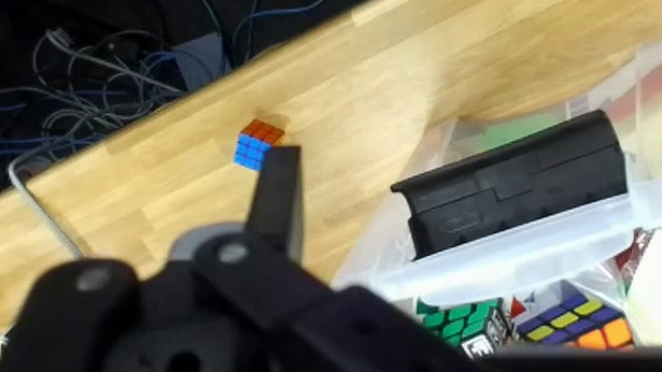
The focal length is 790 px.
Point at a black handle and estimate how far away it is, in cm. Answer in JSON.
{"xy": [513, 184], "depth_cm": 38.8}
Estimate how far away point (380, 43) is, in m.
0.630
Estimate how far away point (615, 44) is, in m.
0.588
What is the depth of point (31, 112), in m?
1.662
